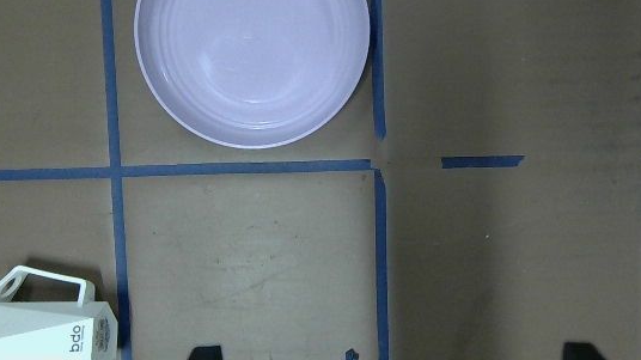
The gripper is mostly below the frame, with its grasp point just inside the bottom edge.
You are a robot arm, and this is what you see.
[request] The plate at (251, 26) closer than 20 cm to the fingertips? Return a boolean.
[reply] false
